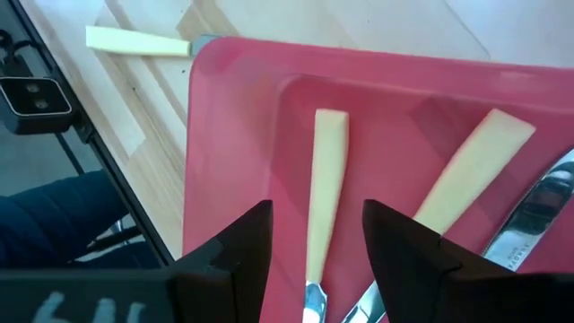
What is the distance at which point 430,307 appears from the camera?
0.063 meters

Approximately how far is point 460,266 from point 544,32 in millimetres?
122

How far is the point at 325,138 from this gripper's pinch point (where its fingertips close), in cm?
5.6

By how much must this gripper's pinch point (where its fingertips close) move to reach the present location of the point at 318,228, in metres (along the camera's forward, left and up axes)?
(0.065, -0.007, -0.020)

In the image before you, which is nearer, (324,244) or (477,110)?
(477,110)

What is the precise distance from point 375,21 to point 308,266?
5.84 inches

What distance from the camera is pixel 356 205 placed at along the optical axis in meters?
0.174

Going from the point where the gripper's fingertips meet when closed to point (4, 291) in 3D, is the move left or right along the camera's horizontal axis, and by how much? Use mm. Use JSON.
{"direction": "left", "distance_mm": 44}

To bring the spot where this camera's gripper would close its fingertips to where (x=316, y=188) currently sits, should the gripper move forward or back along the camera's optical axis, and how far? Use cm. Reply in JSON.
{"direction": "forward", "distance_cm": 5.7}

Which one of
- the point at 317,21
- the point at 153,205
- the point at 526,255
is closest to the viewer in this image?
the point at 526,255

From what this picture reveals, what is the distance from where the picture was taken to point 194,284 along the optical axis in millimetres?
42

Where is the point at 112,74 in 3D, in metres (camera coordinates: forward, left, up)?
(0.257, 0.158, 0.079)

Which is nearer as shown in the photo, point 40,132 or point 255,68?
point 255,68

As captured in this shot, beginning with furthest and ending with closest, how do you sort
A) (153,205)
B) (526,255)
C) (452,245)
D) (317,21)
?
(153,205) > (317,21) > (526,255) > (452,245)

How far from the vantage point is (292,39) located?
174 millimetres

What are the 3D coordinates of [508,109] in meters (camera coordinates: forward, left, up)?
(0.131, -0.100, 0.025)

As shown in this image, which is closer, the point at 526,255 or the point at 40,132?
the point at 526,255

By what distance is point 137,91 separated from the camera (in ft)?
0.810

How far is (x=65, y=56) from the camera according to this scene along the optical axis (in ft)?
0.937

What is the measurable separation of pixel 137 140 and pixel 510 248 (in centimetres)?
27.6

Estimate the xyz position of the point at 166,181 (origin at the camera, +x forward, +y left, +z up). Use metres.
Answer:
(0.251, 0.107, -0.015)

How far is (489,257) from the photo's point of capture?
141 millimetres

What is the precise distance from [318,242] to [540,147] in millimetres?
120

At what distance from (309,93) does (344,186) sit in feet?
0.195

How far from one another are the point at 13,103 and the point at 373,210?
1.018 ft

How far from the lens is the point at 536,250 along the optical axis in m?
0.135

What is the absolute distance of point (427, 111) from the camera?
147 millimetres
